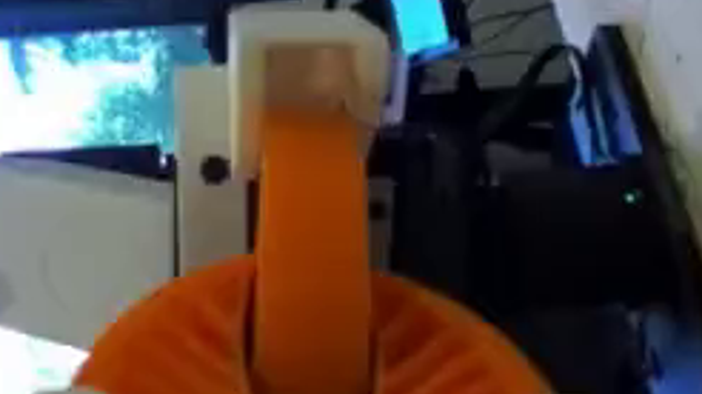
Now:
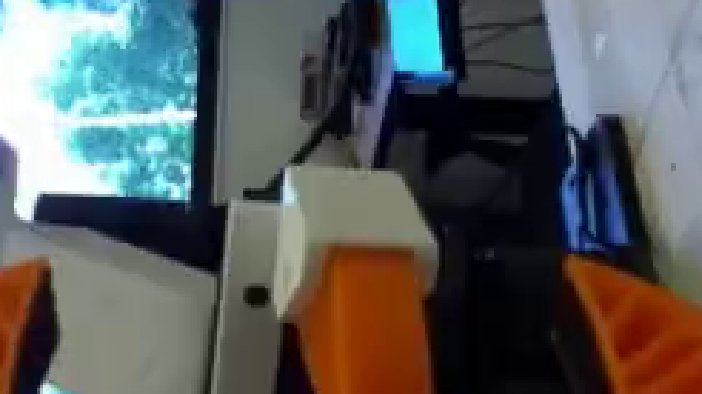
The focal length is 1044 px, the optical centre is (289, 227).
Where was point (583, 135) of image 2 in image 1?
[584, 52]
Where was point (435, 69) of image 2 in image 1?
[441, 43]
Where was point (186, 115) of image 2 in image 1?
hidden
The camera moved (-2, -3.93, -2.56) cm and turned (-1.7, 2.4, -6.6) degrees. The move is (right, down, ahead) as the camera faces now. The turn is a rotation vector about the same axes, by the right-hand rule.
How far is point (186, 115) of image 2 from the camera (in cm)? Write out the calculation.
In image 1: hidden, so can't triangulate
Estimated depth ≈ 312.9 cm
